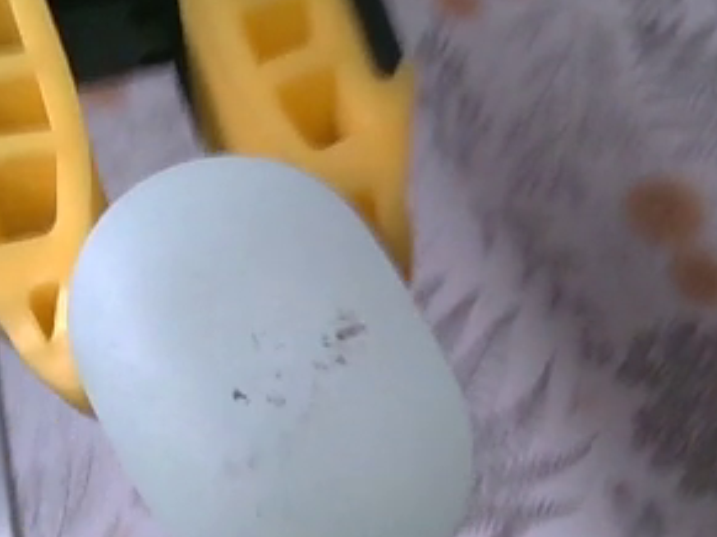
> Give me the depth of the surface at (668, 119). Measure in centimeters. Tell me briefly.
49.8 cm from the camera.
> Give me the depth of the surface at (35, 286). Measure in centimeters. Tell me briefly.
12.6 cm from the camera.
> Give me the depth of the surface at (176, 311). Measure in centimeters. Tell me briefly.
11.5 cm from the camera.
